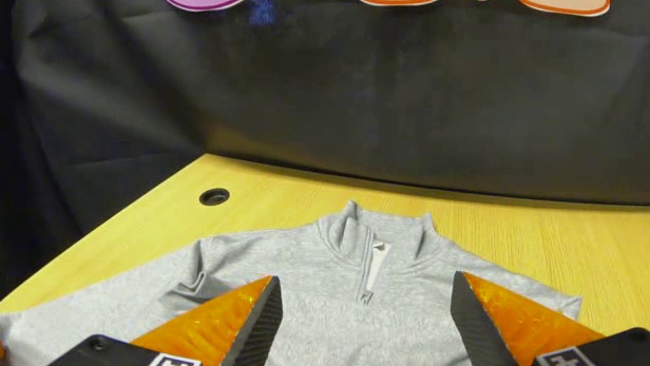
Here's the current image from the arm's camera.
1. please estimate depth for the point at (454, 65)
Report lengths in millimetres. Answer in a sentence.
It's 426 millimeters away.
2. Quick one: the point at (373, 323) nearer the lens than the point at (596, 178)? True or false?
True.
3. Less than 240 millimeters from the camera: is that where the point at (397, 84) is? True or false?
False.
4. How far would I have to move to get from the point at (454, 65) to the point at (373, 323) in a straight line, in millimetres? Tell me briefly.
~393 millimeters
